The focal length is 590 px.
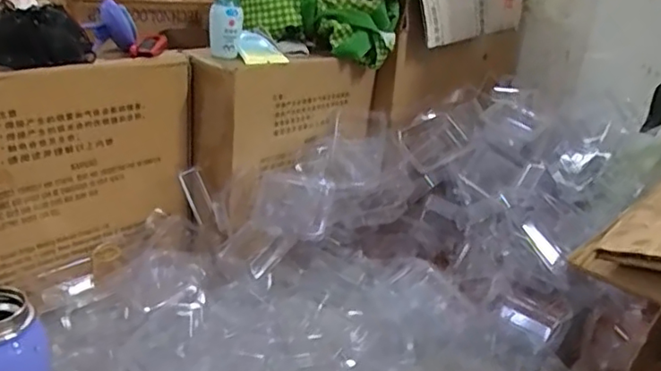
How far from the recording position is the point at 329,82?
81.4cm

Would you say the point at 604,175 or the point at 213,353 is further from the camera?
the point at 604,175

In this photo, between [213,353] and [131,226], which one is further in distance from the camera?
[131,226]

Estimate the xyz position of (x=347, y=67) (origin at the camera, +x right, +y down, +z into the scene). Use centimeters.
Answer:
(2.3, -16.4, 82.7)

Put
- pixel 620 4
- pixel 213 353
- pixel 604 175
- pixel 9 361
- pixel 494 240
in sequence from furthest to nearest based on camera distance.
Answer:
pixel 620 4 > pixel 604 175 > pixel 494 240 > pixel 213 353 > pixel 9 361

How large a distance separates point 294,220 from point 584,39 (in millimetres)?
628

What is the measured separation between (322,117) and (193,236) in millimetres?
244

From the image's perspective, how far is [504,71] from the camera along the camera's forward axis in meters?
1.07

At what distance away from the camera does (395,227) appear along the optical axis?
81.0 cm

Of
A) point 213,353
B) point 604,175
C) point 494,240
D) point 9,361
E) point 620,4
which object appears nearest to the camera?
point 9,361

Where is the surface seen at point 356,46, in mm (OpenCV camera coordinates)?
(36, -190, 813)

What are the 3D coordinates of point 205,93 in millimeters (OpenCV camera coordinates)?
(-152, -112, 714)

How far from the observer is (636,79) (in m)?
0.94

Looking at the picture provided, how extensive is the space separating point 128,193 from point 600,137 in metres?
0.65

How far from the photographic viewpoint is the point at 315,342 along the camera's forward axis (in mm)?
631

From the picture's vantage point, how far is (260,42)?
2.491 ft

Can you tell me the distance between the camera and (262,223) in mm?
724

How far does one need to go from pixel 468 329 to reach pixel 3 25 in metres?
0.58

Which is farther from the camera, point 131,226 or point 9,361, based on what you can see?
point 131,226

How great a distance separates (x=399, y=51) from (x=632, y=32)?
40.1 cm

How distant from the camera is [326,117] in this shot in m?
0.83

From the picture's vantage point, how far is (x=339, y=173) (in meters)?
0.79

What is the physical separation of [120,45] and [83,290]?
301 millimetres
